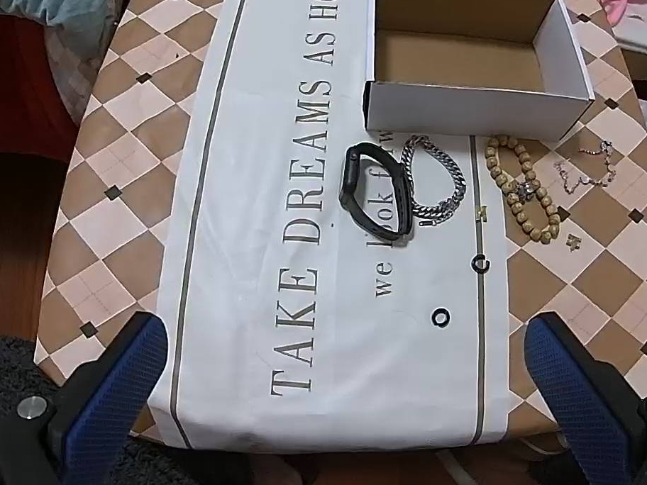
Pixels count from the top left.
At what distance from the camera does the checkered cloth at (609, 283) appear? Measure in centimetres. around 31.2 cm
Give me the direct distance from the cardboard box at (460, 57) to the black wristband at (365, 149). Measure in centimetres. around 14.7 cm
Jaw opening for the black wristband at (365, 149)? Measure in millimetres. around 54 mm
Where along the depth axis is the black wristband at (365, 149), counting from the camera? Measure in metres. around 0.337 m
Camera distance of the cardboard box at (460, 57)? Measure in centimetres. around 39.5 cm
